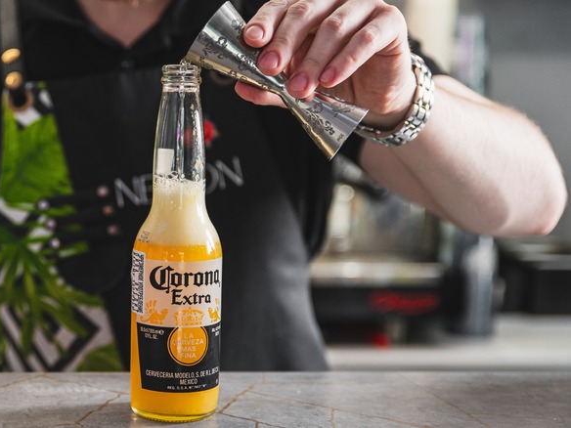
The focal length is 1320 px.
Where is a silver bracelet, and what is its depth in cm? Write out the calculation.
Location: (414, 111)
Endpoints: (384, 145), (432, 75)
Apparent span = sqrt((432 - 384)^2 + (145 - 75)^2) = 85 px
Physical span: about 6.4 cm
Depth = focal length * physical span / apparent span = 1320 * 6.4 / 85 = 99.4 cm
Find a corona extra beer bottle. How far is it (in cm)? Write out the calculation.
Location: (175, 269)
Endpoints: (172, 421), (181, 64)
Apparent span = sqrt((181 - 172)^2 + (421 - 64)^2) = 357 px
Physical span: about 24.2 cm
Depth = focal length * physical span / apparent span = 1320 * 24.2 / 357 = 89.5 cm
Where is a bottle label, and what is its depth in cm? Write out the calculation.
Location: (177, 322)
Endpoints: (172, 262), (183, 391)
Apparent span = sqrt((183 - 172)^2 + (391 - 262)^2) = 129 px
Physical span: about 8.7 cm
Depth = focal length * physical span / apparent span = 1320 * 8.7 / 129 = 89.0 cm
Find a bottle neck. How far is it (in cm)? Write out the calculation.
Location: (180, 126)
Endpoints: (179, 180), (182, 64)
Apparent span = sqrt((182 - 179)^2 + (180 - 64)^2) = 116 px
Physical span: about 8.0 cm
Depth = focal length * physical span / apparent span = 1320 * 8.0 / 116 = 91.0 cm
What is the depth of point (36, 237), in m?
1.265
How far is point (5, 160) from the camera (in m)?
1.273
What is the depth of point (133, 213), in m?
1.248
